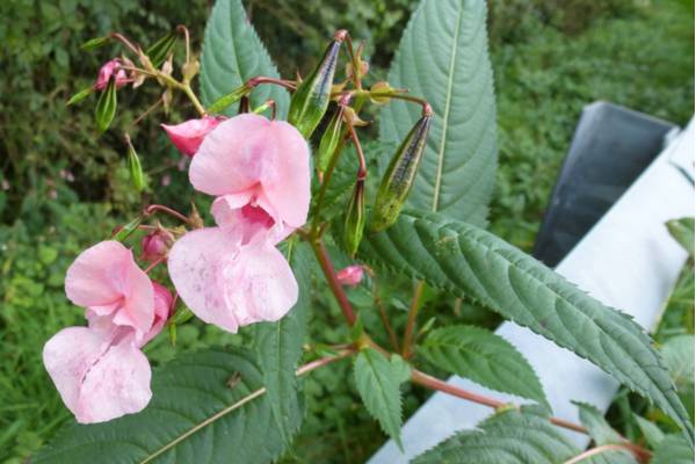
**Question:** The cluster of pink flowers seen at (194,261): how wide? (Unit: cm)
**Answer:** about 5.4 centimeters

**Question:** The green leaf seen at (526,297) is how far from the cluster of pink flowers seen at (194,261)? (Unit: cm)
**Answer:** about 6.6 centimeters

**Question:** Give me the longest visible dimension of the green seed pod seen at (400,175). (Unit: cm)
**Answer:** about 2.6 centimeters

